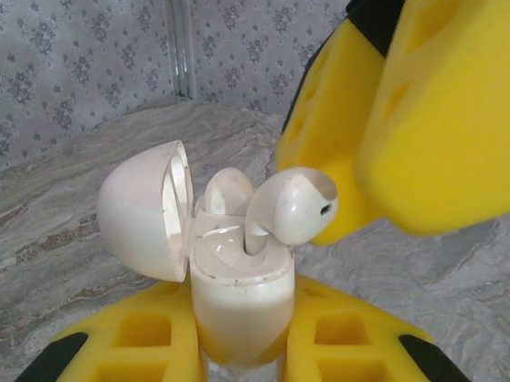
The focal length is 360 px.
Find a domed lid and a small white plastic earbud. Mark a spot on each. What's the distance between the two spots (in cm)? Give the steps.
Domed lid: pixel (145, 213), depth ≈ 6.1 cm
Small white plastic earbud: pixel (294, 204), depth ≈ 6.3 cm
Offset across the image ≈ 2.6 cm
Depth offset = 6.3 − 6.1 = 0.2 cm
Total distance = √(offset across the image² + depth offset²) = √(2.6² + 0.2²) = 2.6 cm
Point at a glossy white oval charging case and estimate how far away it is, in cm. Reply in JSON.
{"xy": [241, 304], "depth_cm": 6.1}
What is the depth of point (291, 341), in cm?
6.1
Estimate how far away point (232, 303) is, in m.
0.061
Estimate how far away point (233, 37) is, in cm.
76.4
